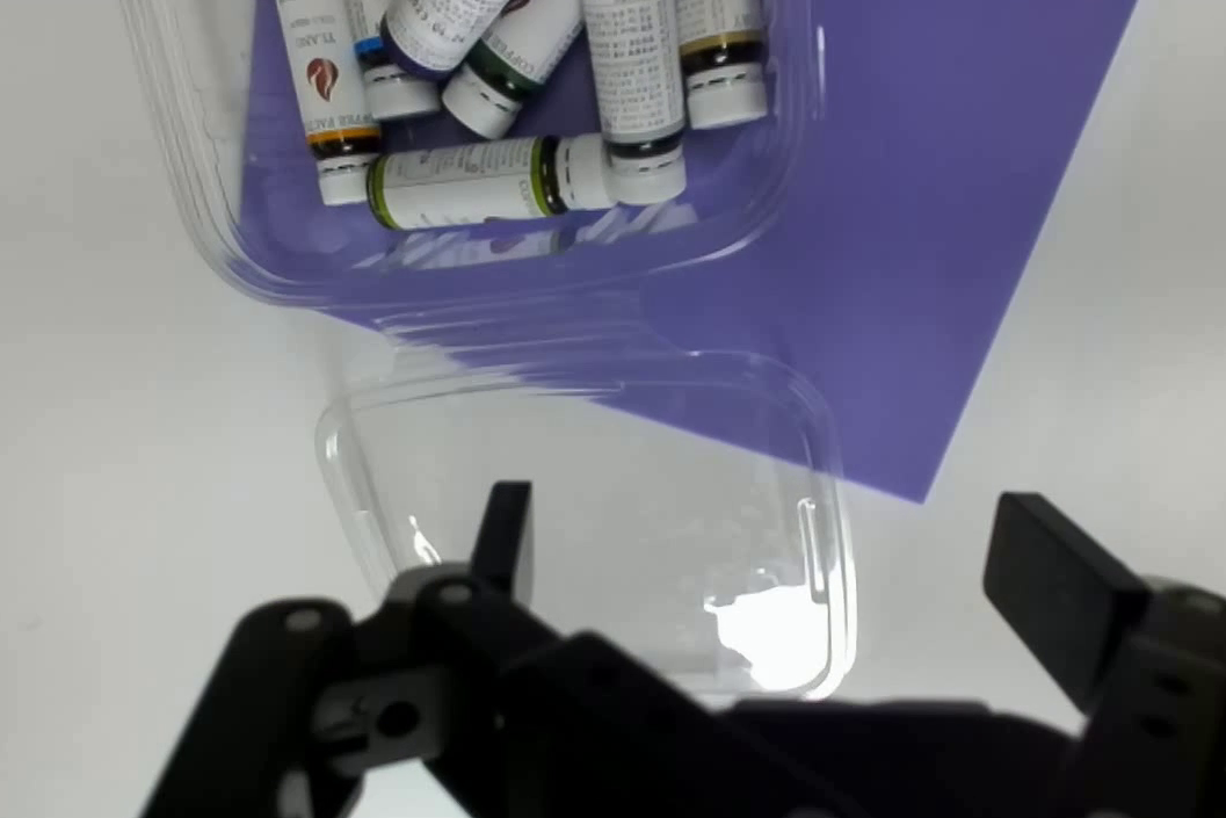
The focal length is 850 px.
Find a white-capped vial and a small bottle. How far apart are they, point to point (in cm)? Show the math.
White-capped vial: at (651, 111), depth ≈ 23.1 cm
Small bottle: at (527, 178), depth ≈ 25.4 cm
Offset in the image plane ≈ 3.8 cm
Depth offset = 25.4 - 23.1 = 2.3 cm
Straight-line distance = √(offset in the image plane² + depth offset²) = √(3.8² + 2.3²) = 4.4 cm
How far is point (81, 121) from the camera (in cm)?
32.9
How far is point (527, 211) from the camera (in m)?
0.26
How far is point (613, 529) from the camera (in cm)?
31.2
